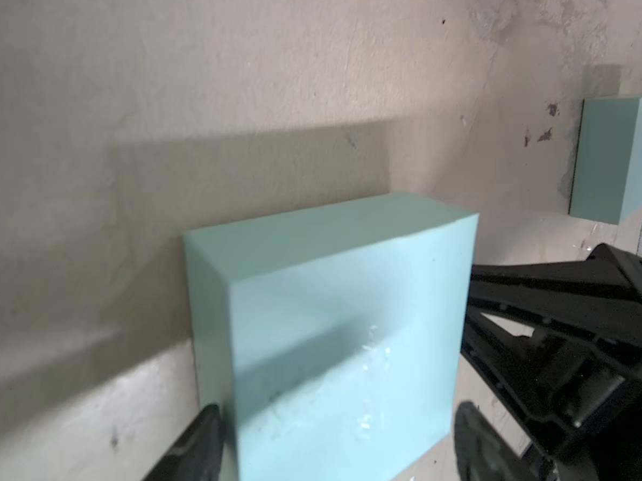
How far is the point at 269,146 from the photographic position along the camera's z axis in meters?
0.118

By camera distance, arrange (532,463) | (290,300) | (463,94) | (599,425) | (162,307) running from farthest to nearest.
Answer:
(532,463), (463,94), (599,425), (162,307), (290,300)

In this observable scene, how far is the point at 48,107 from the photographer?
0.084 meters

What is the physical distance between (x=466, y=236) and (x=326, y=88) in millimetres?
71

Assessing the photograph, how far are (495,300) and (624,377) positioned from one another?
0.047 metres

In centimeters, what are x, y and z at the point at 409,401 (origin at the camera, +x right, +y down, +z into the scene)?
(3.0, 5.1, 12.6)

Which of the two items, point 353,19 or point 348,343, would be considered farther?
point 353,19

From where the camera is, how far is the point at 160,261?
10.7cm

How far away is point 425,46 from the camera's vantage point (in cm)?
14.8

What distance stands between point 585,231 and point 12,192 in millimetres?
401

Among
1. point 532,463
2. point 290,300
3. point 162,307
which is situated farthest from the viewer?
point 532,463

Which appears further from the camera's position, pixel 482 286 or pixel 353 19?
pixel 482 286

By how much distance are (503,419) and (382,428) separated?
0.235m

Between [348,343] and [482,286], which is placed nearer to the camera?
[348,343]

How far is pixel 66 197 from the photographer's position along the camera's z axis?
0.297ft

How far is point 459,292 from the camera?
131mm

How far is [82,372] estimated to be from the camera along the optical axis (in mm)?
102

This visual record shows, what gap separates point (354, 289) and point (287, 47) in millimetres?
75

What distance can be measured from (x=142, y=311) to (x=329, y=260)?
0.056 m

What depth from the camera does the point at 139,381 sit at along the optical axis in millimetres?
112

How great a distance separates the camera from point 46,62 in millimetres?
82

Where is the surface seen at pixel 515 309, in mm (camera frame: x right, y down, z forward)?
(80, 26, 146)

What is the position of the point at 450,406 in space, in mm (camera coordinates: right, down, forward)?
(51, 60, 142)
